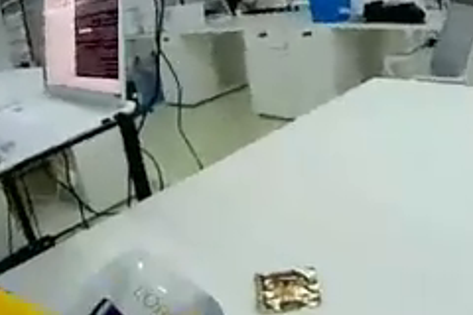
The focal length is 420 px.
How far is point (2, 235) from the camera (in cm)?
164.8
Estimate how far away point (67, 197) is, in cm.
235.3
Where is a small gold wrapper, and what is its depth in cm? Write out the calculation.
Location: (284, 292)
Edge pixels: (256, 295), (319, 287)
Apparent size = sqrt((319 - 256)^2 + (295 - 287)^2) = 64 px
Actual size: about 6.4 cm
Distance = focal length * actual size / apparent size = 420 * 6.4 / 64 = 42.0 cm
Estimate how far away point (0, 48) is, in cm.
452.1
